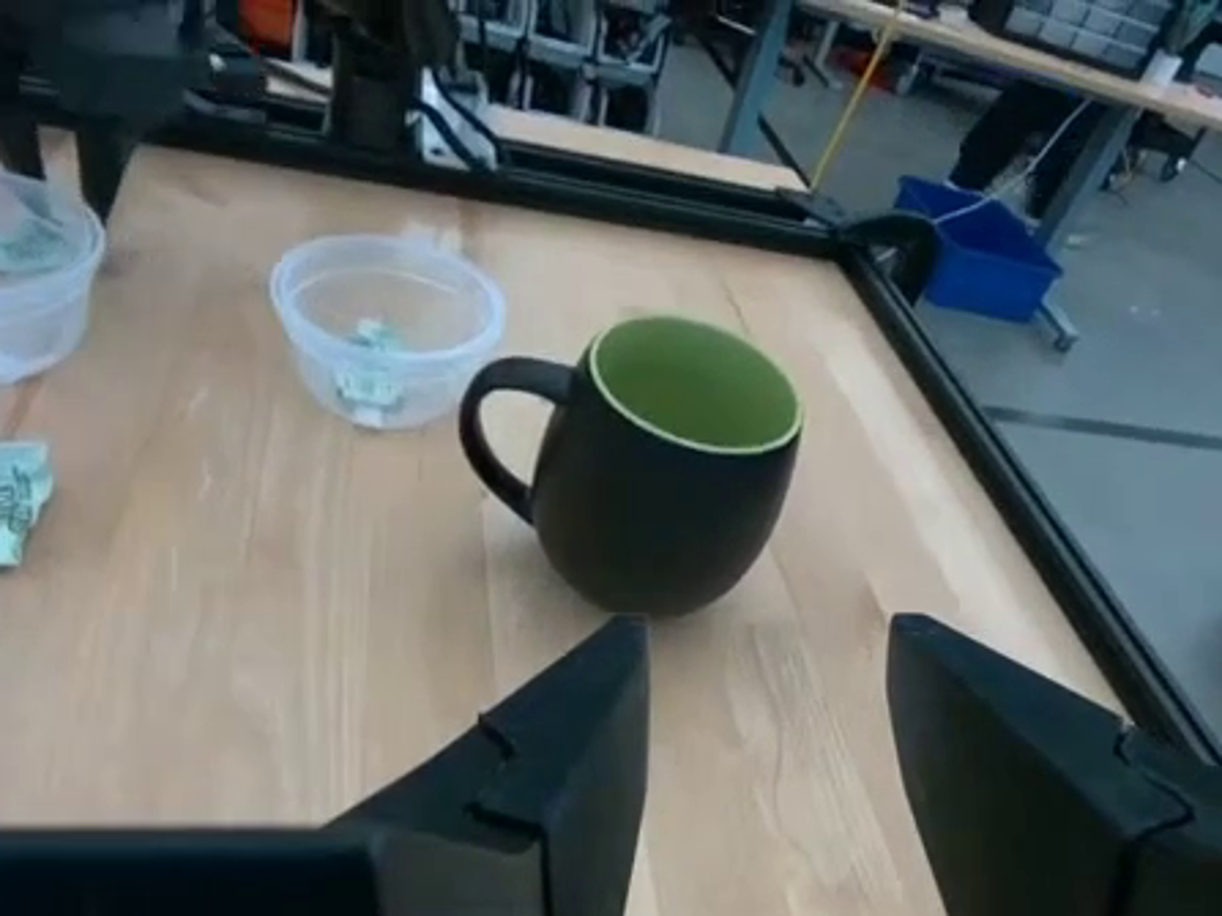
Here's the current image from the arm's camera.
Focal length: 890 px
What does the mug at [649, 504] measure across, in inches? I'd estimate 4.6 inches.
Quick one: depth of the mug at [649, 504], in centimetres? 31.6 centimetres from the camera.
